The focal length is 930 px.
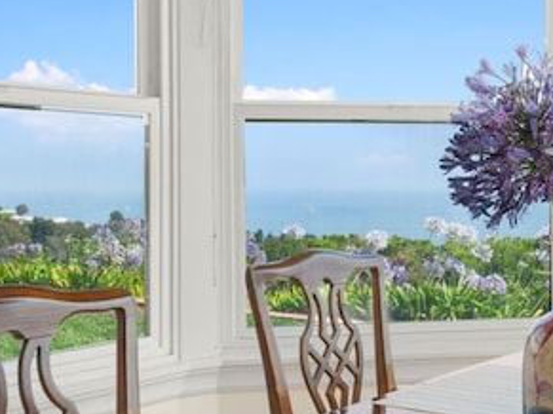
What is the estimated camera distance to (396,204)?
9.91ft

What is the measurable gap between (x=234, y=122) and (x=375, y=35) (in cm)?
56

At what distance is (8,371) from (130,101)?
81cm

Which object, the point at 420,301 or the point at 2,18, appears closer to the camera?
the point at 2,18

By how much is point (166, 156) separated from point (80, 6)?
49cm

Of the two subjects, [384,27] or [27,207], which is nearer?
[27,207]

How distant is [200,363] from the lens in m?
2.82

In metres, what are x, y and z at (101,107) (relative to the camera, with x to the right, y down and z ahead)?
(-0.49, -0.28, 2.66)

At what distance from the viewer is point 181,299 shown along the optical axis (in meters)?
2.80

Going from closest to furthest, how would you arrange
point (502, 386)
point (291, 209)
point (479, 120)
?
point (479, 120) → point (502, 386) → point (291, 209)

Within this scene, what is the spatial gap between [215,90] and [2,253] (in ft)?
2.60

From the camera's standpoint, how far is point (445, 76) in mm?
3039

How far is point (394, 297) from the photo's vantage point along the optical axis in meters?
3.02

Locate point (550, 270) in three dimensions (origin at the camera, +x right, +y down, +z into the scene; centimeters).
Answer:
(92, 22, 305)

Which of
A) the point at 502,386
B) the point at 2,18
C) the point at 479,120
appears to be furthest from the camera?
the point at 2,18

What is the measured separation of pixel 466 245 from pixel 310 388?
1.35 meters

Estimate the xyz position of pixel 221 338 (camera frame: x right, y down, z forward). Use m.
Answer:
(-0.16, 0.40, 2.87)

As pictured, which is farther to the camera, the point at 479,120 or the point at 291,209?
the point at 291,209

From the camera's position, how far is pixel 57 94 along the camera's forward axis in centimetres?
257

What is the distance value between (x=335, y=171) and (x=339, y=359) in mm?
1107

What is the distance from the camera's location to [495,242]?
3.06 m

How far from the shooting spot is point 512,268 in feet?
10.0

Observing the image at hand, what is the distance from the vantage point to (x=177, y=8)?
9.13ft
